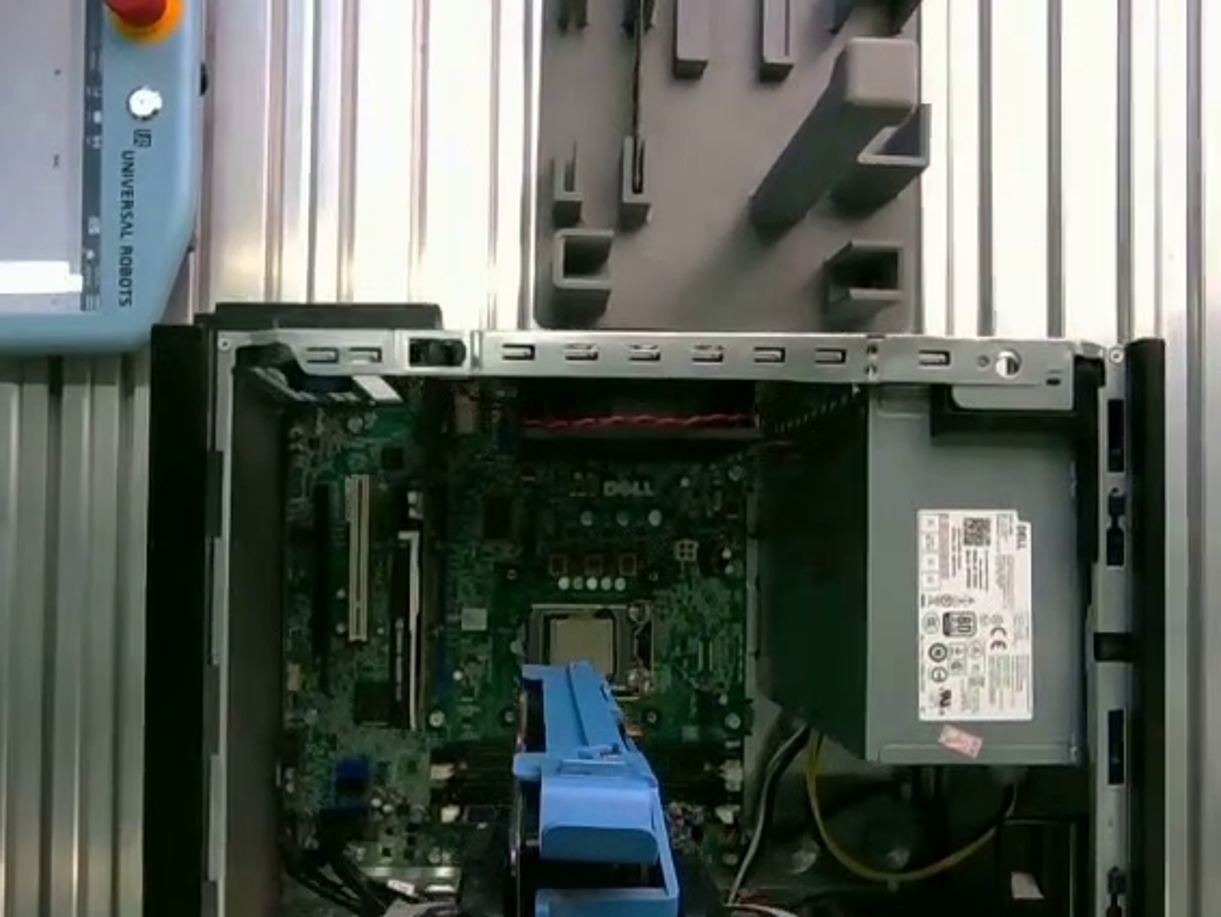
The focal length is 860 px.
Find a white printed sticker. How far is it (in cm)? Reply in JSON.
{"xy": [973, 551], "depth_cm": 31.3}
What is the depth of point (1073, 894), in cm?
31.0
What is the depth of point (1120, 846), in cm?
30.2
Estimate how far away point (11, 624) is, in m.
0.467
